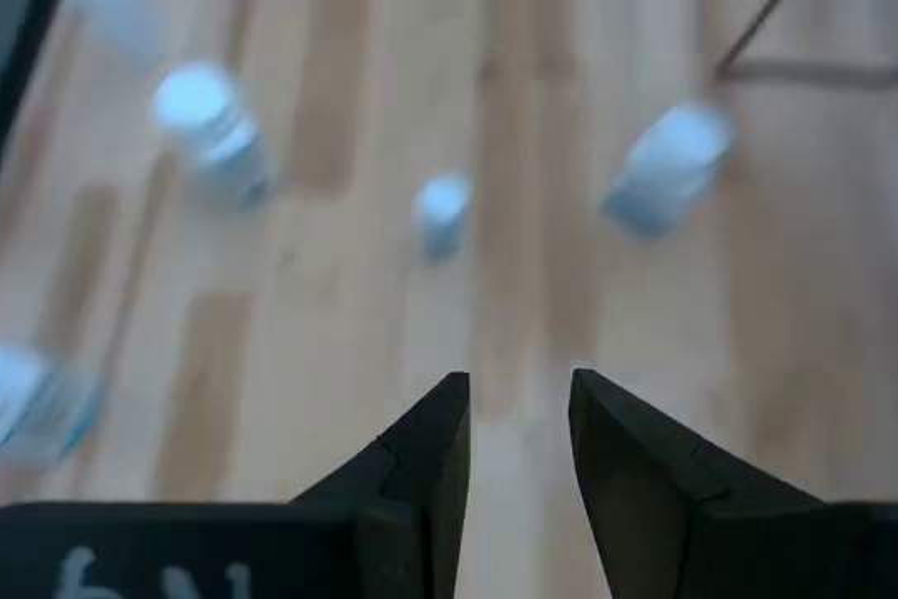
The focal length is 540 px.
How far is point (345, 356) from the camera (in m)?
0.33
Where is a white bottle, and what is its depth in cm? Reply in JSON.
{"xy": [200, 110], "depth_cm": 29.0}
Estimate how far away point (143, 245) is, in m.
0.35
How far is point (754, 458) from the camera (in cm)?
33.1
